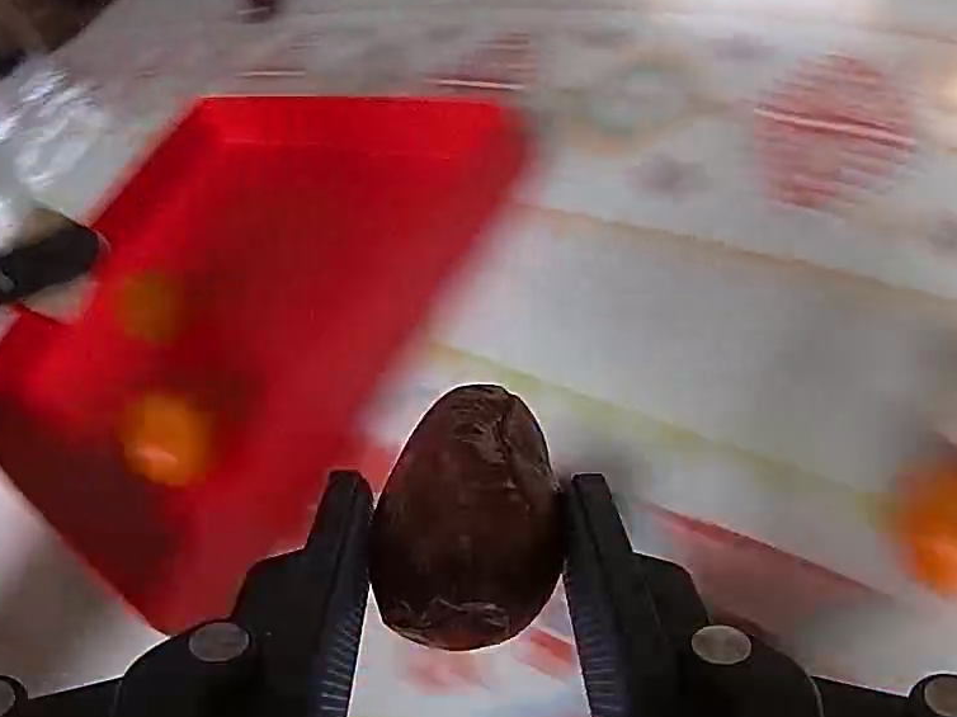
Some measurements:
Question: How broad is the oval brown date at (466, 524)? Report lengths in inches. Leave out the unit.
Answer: 1.1

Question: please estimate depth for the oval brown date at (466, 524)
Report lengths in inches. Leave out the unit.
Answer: 4.2

